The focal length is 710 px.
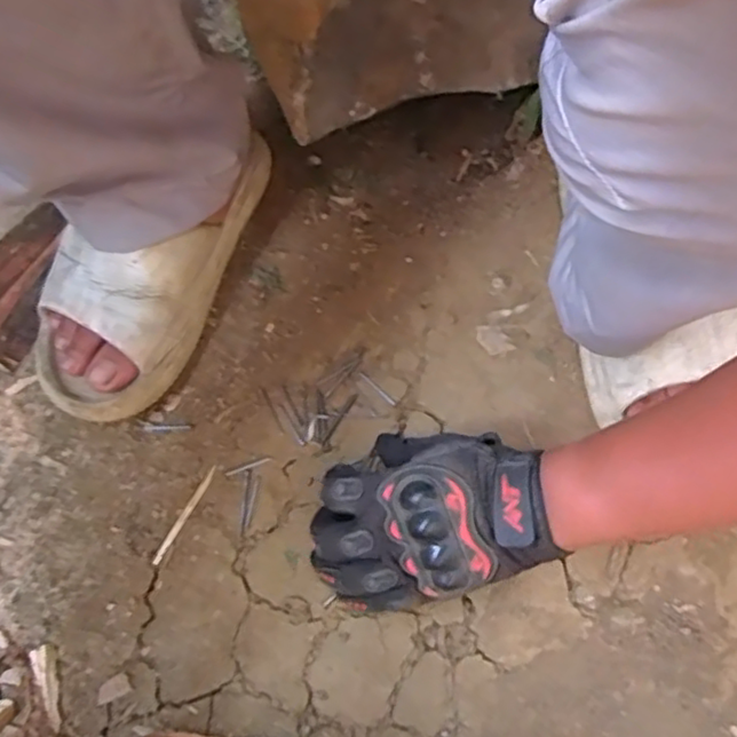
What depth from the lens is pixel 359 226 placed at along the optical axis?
2.035 feet

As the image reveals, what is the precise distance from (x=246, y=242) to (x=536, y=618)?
0.381m

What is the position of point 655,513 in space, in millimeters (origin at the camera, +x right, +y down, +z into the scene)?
(147, 74, 364)

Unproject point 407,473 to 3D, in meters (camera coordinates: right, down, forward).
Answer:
(0.025, 0.067, 0.455)

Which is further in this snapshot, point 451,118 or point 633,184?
point 451,118

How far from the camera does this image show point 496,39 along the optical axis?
1.804ft

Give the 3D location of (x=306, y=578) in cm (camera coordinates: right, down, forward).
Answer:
(-4.6, 15.4, 51.9)

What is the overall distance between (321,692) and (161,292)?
1.022 ft

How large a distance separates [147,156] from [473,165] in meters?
0.307

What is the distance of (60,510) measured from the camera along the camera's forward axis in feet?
1.792

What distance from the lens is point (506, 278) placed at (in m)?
0.597

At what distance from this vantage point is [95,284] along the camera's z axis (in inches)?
20.96

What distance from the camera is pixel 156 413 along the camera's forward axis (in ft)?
1.851

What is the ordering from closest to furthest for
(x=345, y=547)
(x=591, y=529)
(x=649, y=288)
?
(x=649, y=288), (x=591, y=529), (x=345, y=547)

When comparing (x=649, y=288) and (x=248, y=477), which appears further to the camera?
(x=248, y=477)

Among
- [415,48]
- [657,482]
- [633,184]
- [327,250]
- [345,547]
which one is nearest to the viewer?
[633,184]

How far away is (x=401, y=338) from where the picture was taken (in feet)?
1.916

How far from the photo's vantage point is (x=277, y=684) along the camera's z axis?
49.6 centimetres

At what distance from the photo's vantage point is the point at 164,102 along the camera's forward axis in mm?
452

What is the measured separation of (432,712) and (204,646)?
16.7 cm

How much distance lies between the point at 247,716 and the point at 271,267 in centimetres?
34.7

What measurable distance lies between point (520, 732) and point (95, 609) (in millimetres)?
313

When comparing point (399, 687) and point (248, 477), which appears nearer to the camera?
point (399, 687)
